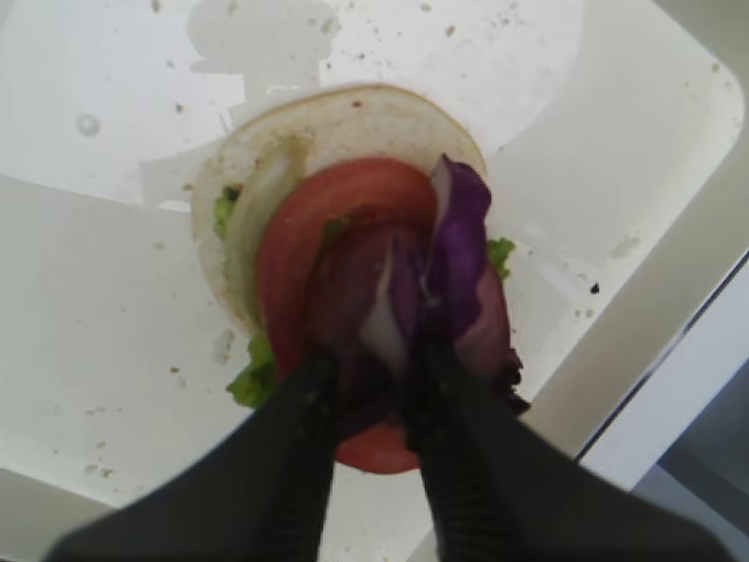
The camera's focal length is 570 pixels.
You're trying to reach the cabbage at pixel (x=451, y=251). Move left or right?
right
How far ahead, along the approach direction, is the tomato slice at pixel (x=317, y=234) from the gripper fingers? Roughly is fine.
4 centimeters
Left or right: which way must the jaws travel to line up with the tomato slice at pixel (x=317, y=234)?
left
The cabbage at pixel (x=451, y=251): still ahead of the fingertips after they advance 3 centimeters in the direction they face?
no
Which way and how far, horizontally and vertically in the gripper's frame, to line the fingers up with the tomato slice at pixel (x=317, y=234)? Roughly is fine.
2 centimeters to the left / 2 centimeters up
